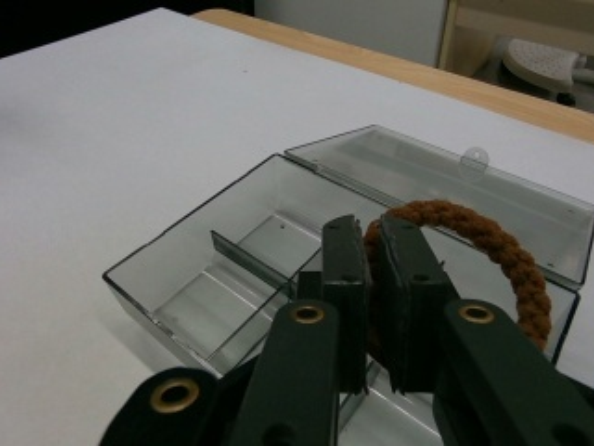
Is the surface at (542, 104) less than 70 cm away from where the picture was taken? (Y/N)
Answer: Y
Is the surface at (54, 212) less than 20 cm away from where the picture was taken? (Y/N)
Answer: N
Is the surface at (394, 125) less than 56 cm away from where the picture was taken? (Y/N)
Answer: Y
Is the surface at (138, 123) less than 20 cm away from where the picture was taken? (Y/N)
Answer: N
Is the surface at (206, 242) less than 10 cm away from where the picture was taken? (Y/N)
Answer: N
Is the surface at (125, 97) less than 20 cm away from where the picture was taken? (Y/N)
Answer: N
